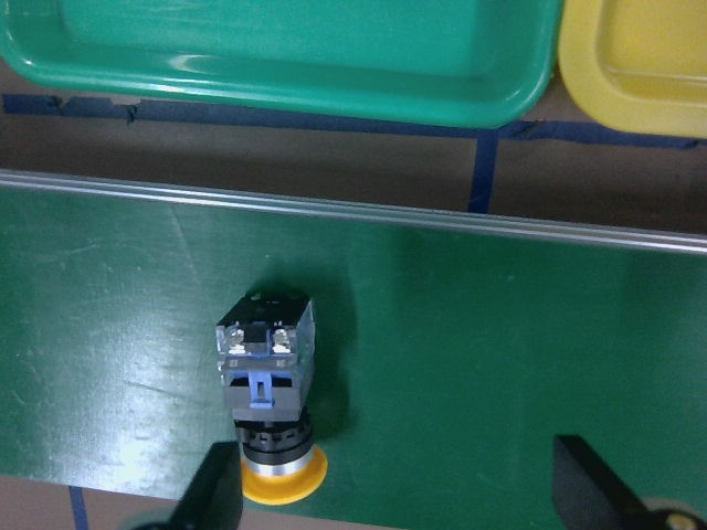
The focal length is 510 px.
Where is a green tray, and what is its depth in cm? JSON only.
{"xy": [462, 63], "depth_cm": 23.7}
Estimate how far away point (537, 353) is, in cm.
20.9
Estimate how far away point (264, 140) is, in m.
0.258
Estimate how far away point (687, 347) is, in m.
0.202
